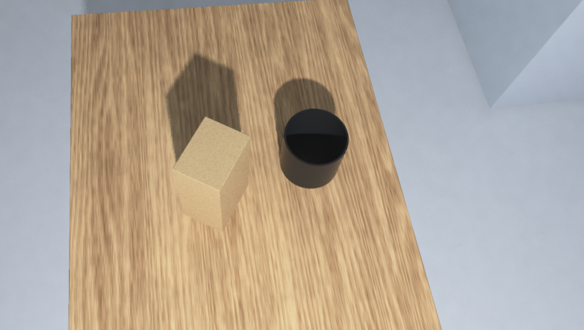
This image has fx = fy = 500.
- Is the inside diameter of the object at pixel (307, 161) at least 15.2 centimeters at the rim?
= No.
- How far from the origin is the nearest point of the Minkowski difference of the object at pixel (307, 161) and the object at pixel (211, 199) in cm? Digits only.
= 6.6
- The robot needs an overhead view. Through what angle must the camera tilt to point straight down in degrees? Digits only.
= 26
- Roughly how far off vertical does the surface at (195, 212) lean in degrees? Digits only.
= 0
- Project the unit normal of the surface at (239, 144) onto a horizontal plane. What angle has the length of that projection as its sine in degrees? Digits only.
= 0
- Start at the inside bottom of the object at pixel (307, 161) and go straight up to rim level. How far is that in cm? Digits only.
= 9.1
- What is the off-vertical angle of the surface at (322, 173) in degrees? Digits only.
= 0
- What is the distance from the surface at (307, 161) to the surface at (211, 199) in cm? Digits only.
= 24.2
